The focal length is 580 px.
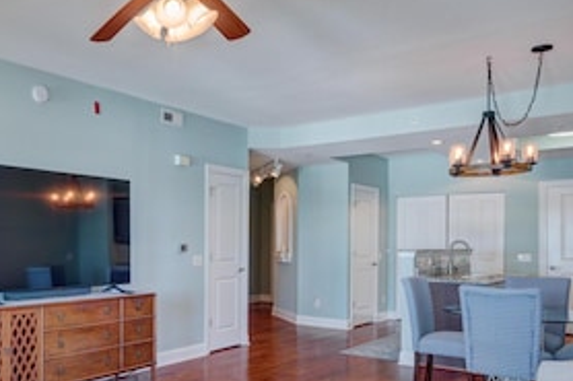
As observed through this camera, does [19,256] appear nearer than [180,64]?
Yes

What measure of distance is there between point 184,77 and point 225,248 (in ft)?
7.90

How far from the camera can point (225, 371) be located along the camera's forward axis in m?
5.39

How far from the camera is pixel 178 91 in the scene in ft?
17.6

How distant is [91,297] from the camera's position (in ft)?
13.2

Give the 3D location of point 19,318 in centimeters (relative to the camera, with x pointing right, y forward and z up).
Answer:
(-173, 345, -82)

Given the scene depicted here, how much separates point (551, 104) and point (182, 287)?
145 inches

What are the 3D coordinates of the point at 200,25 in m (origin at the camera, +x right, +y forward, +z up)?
(-0.43, 2.87, 0.78)

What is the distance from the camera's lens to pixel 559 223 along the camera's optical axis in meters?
9.00

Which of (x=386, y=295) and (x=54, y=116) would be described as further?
(x=386, y=295)

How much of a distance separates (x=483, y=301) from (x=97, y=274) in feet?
9.20

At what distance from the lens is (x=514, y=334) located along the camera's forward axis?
4149 millimetres

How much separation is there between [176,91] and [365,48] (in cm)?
176

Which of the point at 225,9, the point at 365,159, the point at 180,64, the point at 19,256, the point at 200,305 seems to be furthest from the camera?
the point at 365,159

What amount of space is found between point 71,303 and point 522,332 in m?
2.99

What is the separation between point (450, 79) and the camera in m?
5.45

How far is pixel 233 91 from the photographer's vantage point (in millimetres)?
5469

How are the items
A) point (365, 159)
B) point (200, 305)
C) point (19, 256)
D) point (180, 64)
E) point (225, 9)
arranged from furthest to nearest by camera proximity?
point (365, 159), point (200, 305), point (180, 64), point (19, 256), point (225, 9)

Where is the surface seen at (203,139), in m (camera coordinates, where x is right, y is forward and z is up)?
(-0.93, 6.35, 0.55)

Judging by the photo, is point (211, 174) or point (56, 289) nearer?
point (56, 289)

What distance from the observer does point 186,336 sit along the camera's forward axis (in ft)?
19.4

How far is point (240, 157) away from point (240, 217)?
699mm

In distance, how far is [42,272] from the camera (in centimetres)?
405
